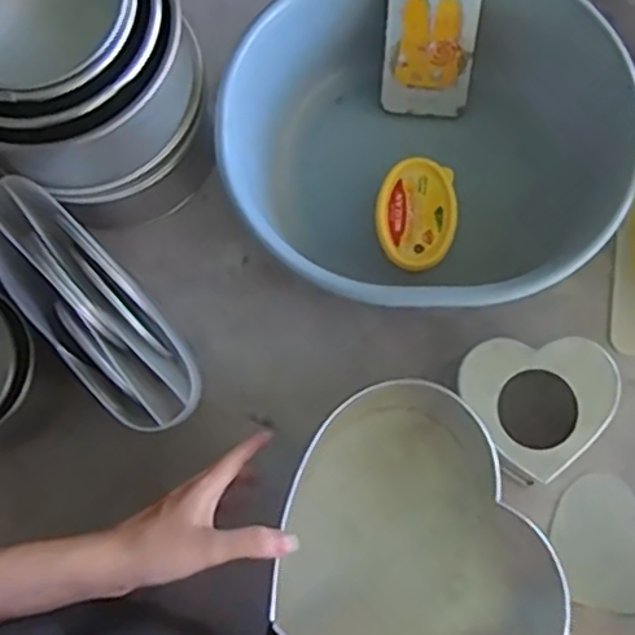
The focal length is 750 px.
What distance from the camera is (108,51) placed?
20.60 inches

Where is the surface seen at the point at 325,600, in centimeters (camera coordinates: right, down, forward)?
(0.6, 20.6, 54.8)

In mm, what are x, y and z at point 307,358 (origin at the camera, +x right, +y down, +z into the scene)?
(-8, 36, 655)

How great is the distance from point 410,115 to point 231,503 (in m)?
0.37

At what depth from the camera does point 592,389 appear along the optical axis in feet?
1.78

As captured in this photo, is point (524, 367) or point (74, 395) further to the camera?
point (74, 395)

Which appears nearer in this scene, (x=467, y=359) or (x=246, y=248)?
(x=467, y=359)

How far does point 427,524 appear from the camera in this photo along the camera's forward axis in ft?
1.82

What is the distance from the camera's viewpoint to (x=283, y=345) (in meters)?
0.66

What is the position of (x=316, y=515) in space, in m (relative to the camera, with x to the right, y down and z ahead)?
(0.000, 0.149, 0.568)

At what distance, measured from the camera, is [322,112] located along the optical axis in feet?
2.23

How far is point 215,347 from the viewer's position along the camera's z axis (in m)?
0.66

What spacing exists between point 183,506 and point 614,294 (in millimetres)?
402

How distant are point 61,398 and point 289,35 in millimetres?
362

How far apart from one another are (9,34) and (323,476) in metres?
0.42

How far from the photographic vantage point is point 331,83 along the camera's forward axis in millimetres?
679

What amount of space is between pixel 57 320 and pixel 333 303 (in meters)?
0.23

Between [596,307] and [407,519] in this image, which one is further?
[596,307]

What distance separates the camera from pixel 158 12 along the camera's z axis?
527 millimetres

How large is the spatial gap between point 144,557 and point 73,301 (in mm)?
212

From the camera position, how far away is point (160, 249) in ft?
2.19
